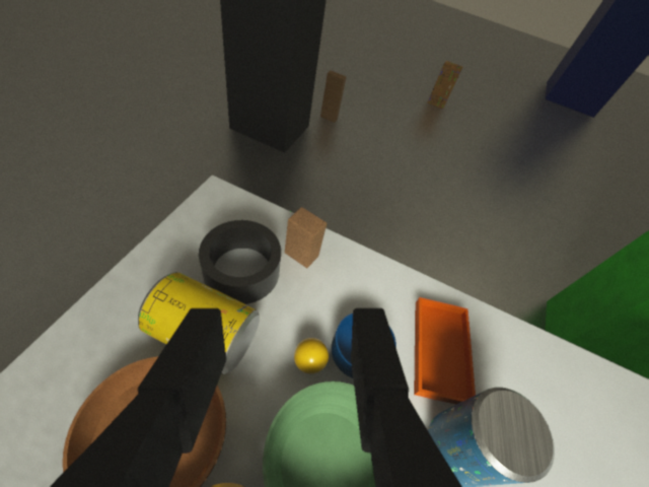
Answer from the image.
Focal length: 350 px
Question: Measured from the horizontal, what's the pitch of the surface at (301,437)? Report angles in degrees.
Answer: 0

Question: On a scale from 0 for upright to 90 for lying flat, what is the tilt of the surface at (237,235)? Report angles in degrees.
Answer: 0

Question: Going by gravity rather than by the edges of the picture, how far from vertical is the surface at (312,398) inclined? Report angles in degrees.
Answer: 17

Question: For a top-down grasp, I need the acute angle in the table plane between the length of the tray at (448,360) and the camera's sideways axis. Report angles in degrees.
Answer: 80

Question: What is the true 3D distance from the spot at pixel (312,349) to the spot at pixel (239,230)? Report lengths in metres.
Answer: 0.186

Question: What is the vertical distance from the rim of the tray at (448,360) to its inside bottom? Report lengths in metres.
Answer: 0.013

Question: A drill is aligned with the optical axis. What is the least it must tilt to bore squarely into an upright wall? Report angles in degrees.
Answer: 53

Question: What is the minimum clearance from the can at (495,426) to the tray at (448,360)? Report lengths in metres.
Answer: 0.008

